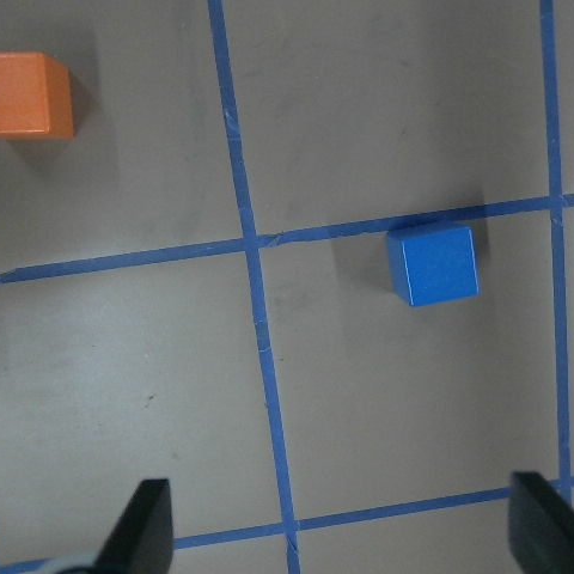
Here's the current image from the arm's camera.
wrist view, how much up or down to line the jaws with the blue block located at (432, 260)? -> Up: 56 millimeters
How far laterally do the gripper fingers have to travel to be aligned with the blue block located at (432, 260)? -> Right: 80 millimeters
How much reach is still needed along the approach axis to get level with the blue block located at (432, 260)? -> 222 millimeters
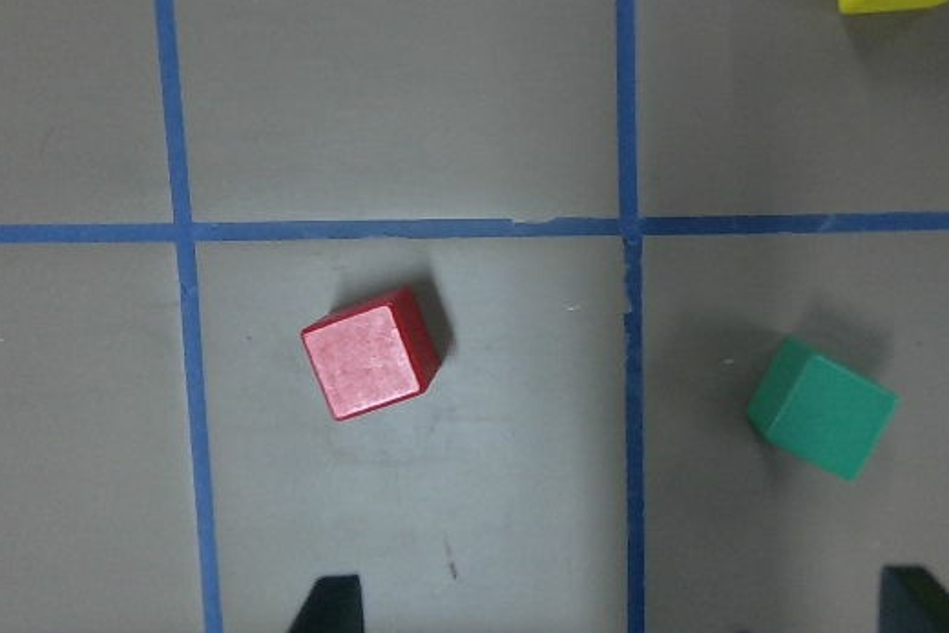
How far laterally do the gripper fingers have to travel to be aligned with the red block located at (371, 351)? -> Left: 99 millimeters
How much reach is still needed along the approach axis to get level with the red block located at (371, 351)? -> 253 millimeters
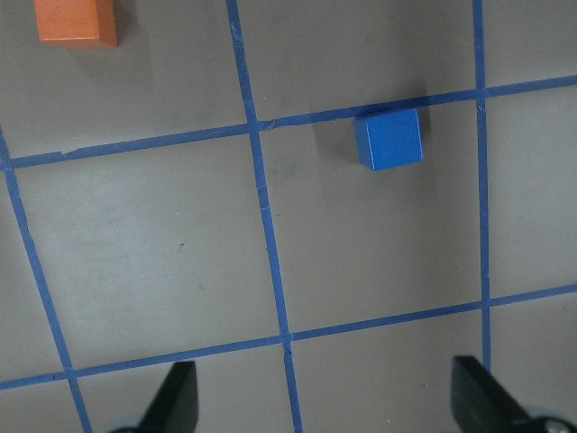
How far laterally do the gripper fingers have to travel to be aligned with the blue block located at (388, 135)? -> Right: 77 millimeters
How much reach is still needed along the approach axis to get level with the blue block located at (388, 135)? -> 233 millimeters
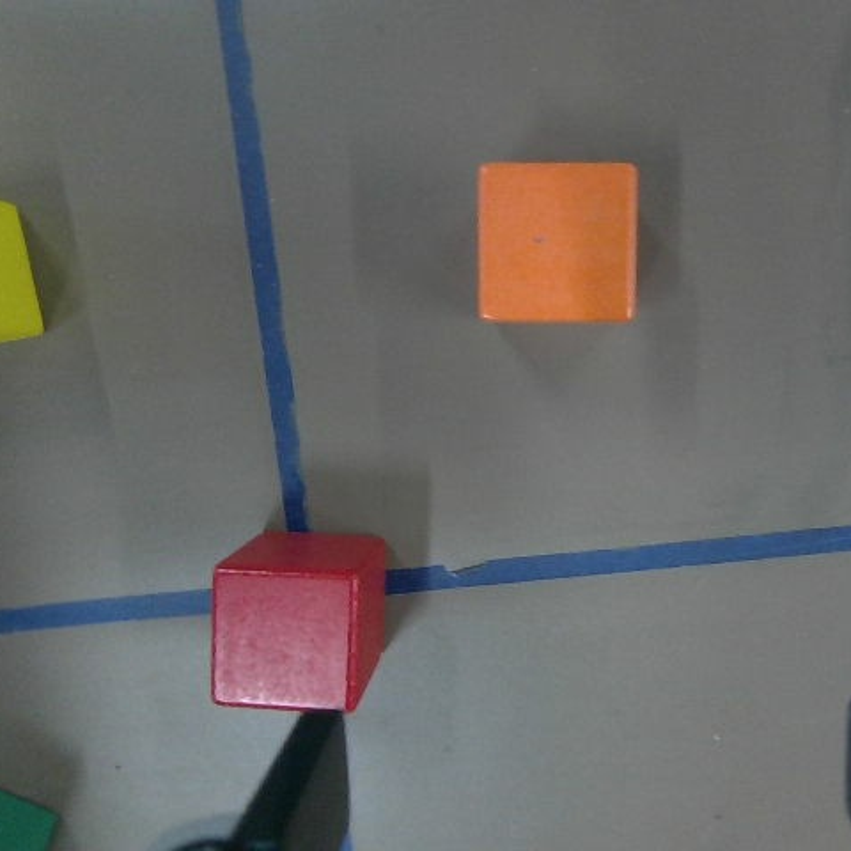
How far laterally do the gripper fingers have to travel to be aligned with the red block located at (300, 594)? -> Left: 88 millimeters
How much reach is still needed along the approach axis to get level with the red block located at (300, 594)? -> 109 millimeters
